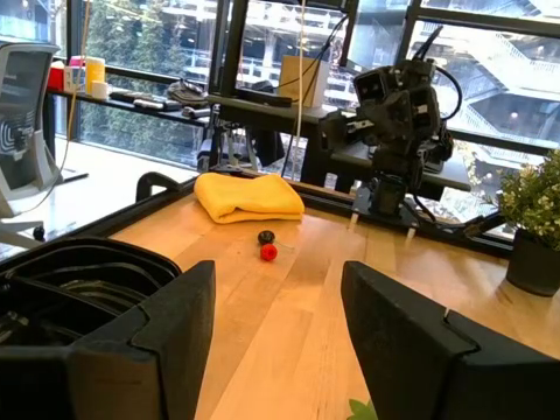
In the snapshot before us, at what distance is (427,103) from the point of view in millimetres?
558

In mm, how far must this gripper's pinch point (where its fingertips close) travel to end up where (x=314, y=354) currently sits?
278

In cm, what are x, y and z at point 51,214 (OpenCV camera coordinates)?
(-149.5, 2.6, 234.2)

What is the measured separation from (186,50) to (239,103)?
234.2cm

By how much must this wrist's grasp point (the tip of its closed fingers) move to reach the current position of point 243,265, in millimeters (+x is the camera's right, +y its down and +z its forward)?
(-50, 53, 386)

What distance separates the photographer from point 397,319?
77 millimetres

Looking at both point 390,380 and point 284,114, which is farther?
point 284,114

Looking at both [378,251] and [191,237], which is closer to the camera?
[191,237]

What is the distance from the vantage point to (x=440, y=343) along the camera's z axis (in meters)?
0.065

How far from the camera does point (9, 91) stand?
1.413m

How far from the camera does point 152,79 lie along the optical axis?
325.1cm

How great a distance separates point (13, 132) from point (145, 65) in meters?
1.938

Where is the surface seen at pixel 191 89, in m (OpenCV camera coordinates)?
(-0.601, -0.819, 2.521)

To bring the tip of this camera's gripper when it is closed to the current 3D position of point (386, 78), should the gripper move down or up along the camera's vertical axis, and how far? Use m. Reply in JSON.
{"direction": "up", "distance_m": 0.219}

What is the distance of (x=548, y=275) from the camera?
59.4cm

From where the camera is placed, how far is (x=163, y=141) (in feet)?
10.799

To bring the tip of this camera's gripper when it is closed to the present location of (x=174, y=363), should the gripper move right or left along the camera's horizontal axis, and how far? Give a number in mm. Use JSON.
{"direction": "left", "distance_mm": 19}

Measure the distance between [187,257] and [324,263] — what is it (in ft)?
0.649

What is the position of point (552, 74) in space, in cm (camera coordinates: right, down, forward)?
(198.1, -99.4, 293.0)

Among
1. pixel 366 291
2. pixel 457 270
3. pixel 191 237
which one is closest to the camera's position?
pixel 366 291

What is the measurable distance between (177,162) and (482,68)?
100.69 inches

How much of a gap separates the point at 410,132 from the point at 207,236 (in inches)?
13.01

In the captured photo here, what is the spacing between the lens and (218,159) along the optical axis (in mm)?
2203

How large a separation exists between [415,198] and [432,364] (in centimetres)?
75.4

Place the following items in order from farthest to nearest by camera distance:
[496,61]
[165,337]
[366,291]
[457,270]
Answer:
1. [496,61]
2. [457,270]
3. [366,291]
4. [165,337]

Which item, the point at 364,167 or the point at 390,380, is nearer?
the point at 390,380

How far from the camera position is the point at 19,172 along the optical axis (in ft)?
5.233
